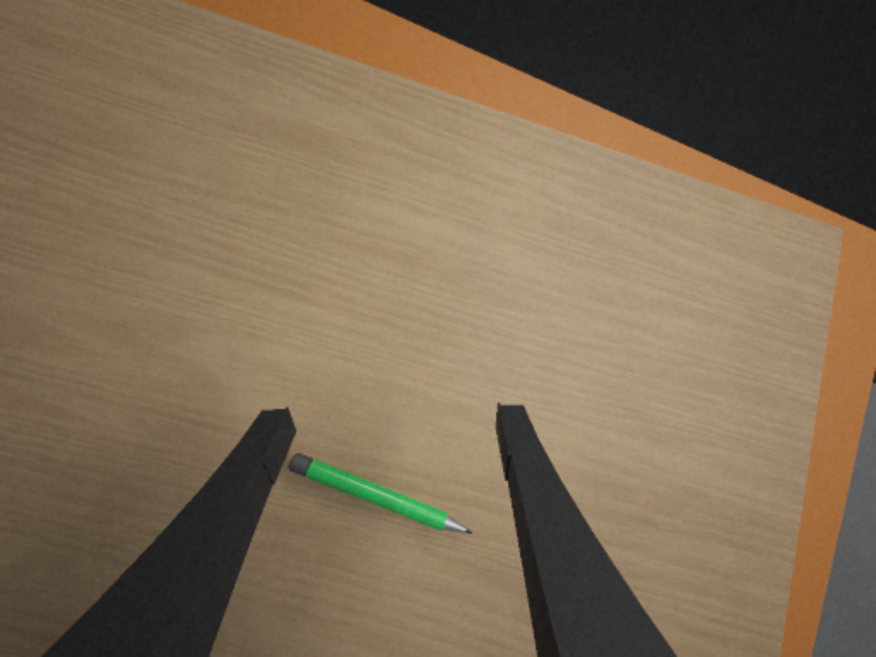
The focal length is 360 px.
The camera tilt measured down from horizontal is 82°.
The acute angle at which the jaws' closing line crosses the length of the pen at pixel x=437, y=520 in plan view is 24°.
